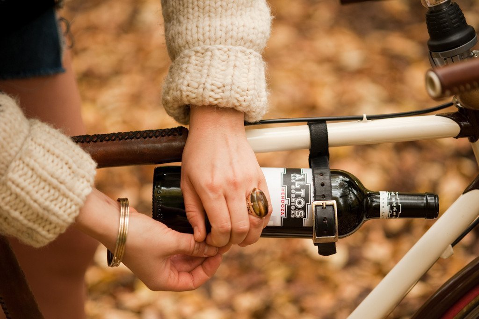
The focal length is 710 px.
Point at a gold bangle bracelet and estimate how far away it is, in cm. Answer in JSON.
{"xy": [120, 235], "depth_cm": 66.8}
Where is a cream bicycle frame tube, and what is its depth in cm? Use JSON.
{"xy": [355, 134], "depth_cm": 76.1}
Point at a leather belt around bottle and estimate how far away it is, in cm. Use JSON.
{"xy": [322, 192], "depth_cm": 72.1}
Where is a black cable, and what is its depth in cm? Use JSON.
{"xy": [352, 116], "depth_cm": 78.3}
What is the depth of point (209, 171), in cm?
67.3
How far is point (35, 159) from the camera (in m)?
0.627
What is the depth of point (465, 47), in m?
0.690
